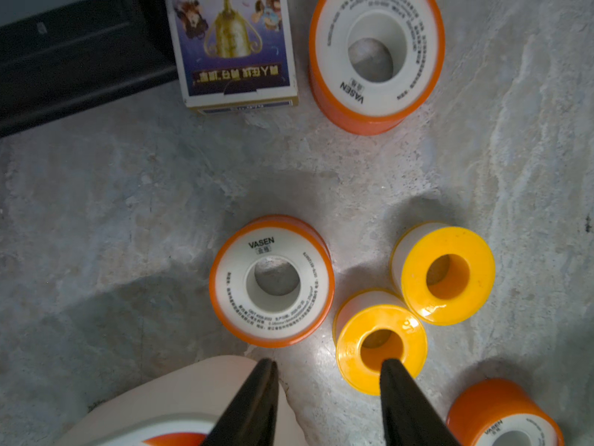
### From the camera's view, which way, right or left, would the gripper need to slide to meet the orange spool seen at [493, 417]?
right

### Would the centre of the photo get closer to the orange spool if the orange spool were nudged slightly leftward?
yes

